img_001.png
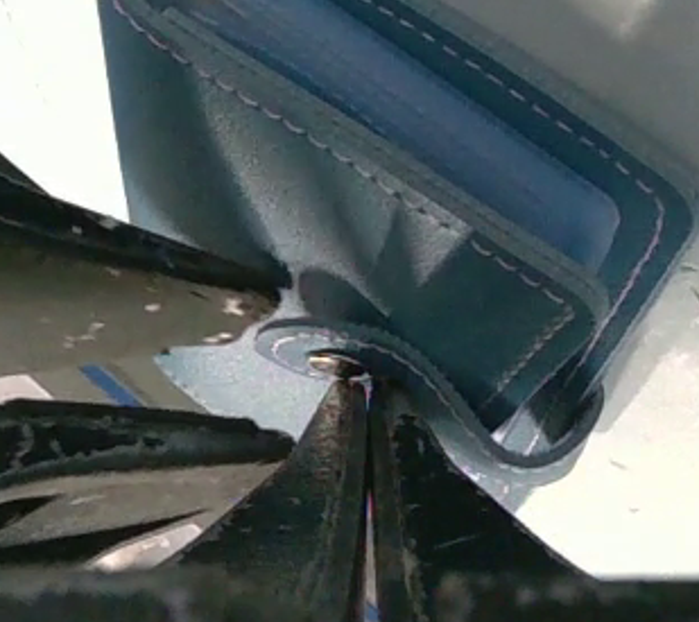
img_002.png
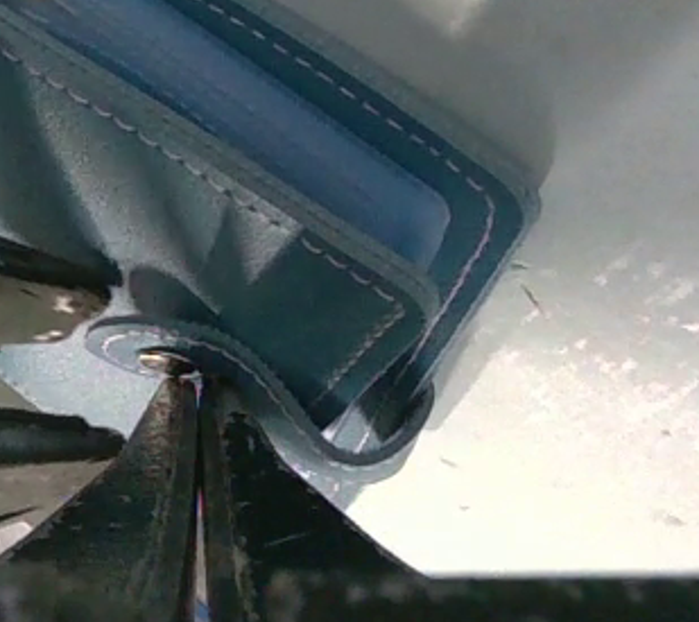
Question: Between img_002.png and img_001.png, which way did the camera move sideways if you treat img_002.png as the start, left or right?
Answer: Left.

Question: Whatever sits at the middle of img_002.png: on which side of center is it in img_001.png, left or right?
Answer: Right.

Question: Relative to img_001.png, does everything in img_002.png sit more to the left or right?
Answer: Left.

